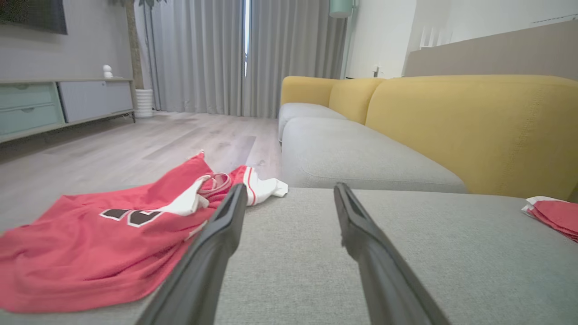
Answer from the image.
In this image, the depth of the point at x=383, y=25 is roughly 208.4 centimetres.
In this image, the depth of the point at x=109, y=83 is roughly 207.9 centimetres.
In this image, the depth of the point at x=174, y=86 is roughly 338.9 centimetres.
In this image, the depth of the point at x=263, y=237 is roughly 29.2 centimetres.
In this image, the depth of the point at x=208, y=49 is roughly 325.8 centimetres.
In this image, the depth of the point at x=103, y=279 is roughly 19.4 centimetres.
